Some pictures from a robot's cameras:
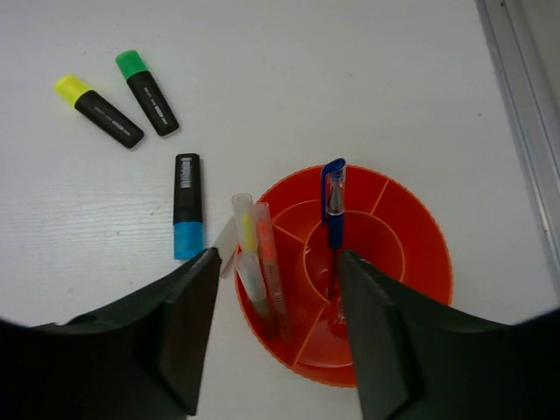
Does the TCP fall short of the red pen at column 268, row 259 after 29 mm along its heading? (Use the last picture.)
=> Yes.
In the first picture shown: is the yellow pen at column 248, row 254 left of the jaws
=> Yes.
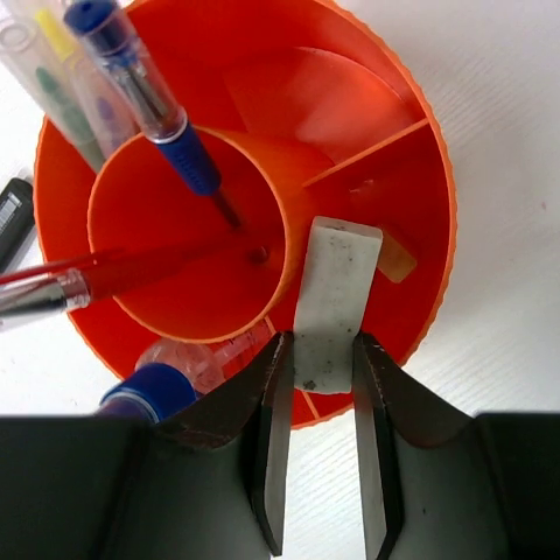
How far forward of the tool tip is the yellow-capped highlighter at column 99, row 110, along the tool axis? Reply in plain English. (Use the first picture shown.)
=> 217 mm from the fingertips.
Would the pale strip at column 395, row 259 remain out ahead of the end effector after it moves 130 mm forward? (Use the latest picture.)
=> No.
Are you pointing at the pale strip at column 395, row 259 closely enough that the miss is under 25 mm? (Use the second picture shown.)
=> No.
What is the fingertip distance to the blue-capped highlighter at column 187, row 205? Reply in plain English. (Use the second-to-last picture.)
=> 191 mm away.
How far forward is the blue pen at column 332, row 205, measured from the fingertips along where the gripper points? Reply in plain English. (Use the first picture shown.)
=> 49 mm forward.
